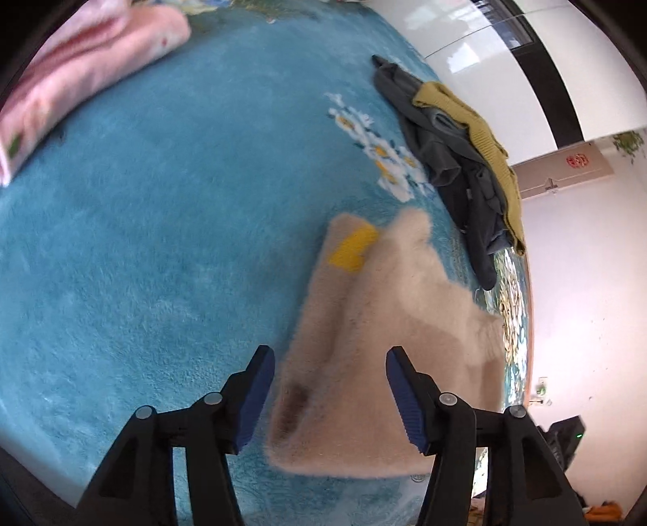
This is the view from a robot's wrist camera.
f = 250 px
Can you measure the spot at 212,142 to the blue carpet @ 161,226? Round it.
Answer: Just about 8 cm.
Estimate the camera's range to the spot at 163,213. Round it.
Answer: Roughly 13 cm.
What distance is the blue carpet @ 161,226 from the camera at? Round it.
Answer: The blue carpet @ 161,226 sits about 13 cm away.
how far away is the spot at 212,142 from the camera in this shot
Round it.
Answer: The spot at 212,142 sits about 16 cm away.
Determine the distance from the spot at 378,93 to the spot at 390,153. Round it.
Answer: It's about 17 cm.
